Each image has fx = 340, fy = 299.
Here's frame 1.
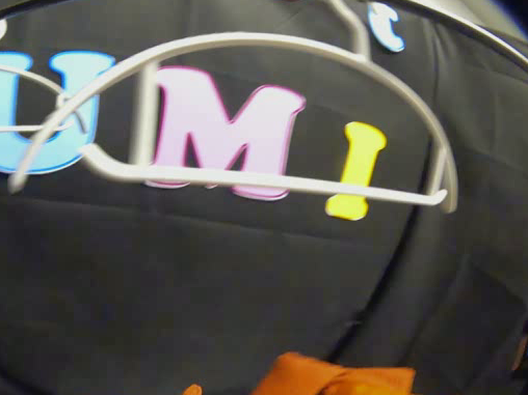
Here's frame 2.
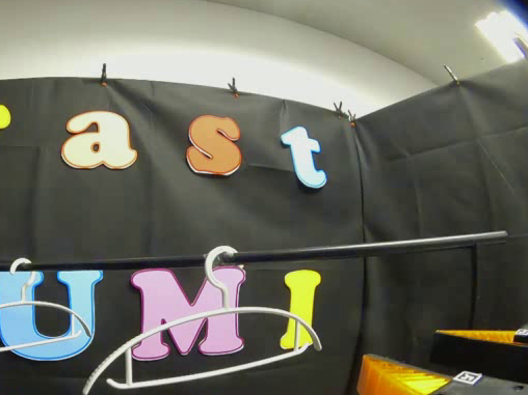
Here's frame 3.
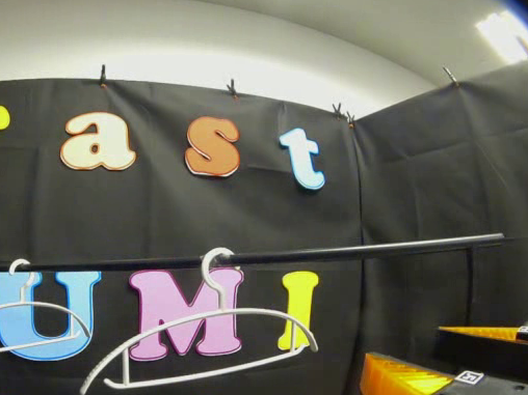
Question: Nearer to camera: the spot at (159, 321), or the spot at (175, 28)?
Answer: spot at (159, 321)

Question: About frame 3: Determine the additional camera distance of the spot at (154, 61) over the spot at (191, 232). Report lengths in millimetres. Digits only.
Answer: 196

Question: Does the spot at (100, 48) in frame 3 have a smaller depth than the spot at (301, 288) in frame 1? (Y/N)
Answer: N

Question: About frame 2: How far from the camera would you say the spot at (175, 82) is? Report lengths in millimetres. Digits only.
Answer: 1198

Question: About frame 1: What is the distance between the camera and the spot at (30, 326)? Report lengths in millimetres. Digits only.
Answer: 587

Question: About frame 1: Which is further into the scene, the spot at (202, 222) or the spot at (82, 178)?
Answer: spot at (202, 222)

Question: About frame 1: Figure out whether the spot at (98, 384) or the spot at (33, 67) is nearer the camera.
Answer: spot at (33, 67)

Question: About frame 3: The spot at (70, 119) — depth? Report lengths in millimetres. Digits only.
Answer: 932

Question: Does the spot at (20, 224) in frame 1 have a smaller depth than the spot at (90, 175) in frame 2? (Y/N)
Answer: Y

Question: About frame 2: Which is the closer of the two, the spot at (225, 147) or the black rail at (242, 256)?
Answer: black rail at (242, 256)

